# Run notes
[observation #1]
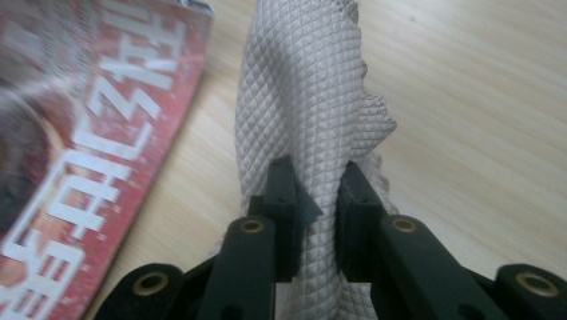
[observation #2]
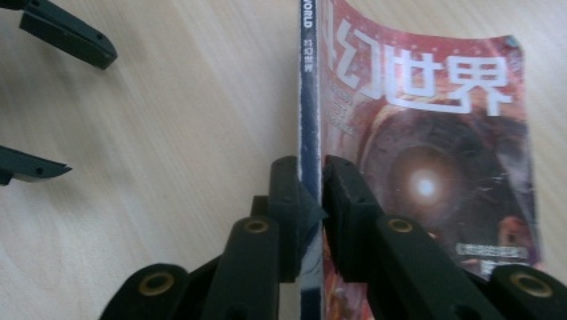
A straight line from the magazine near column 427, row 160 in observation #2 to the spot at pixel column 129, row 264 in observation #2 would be 174 mm long.
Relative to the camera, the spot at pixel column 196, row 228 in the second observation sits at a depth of 156 mm.
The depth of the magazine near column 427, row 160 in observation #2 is 169 mm.
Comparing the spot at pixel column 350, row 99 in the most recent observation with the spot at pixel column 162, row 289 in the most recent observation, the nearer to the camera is the spot at pixel column 162, row 289 in the most recent observation.
